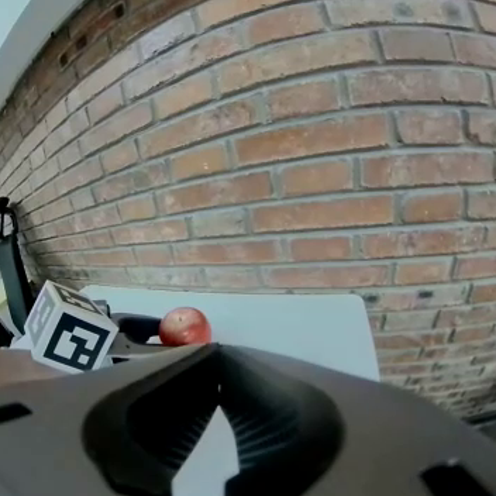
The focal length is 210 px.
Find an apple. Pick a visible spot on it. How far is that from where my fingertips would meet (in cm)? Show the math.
Where the fingertips would meet: at (216, 344), depth: about 10.7 cm
Apple: at (183, 327), depth: about 28.6 cm
Ahead = object depth - fingertip depth = 28.6 - 10.7 = 17.9 cm
Right of the fingertips: about -5.8 cm
Down from the fingertips: about 6.5 cm
Total distance = sqrt(ahead^2 + right^2 + down^2) = sqrt(17.9^2 + (-5.8)^2 + 6.5^2) = 19.9 cm
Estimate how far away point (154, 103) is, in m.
0.323
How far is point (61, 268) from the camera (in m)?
0.691
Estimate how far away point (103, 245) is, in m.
0.532
